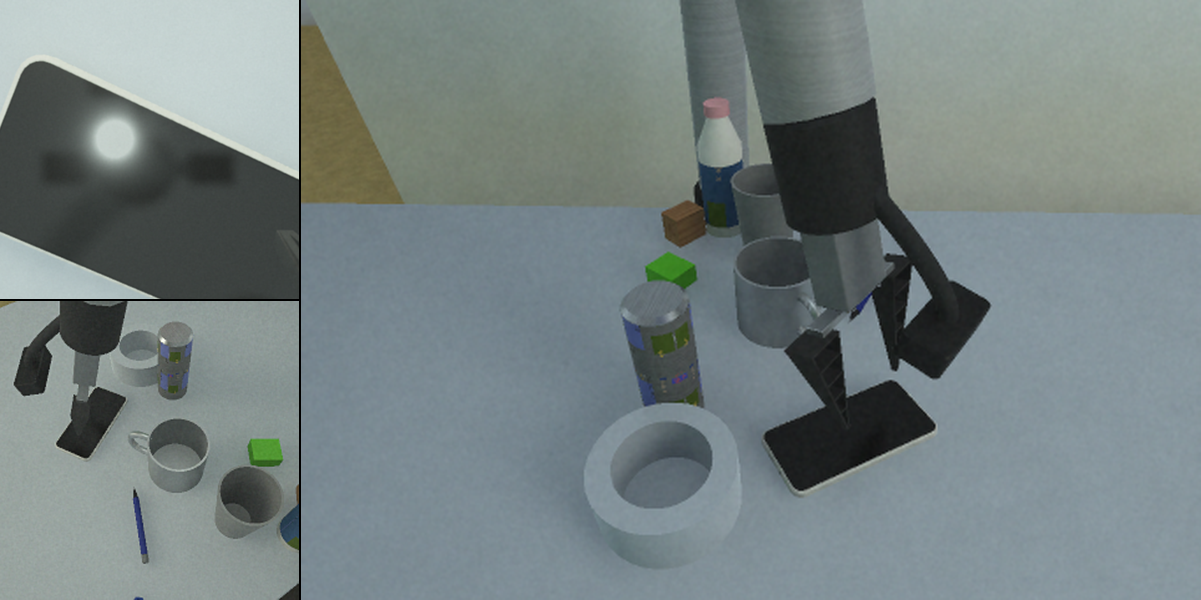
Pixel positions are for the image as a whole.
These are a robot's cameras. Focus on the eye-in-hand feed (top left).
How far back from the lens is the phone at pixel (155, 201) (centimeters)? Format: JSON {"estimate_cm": 13.1}
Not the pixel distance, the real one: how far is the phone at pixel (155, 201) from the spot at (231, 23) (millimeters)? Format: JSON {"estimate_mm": 69}
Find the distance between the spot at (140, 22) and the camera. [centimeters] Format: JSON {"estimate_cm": 12.7}
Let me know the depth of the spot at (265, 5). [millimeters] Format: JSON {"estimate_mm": 127}
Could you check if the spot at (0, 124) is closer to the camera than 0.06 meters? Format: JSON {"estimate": false}
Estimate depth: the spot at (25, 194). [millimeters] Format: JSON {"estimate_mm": 129}
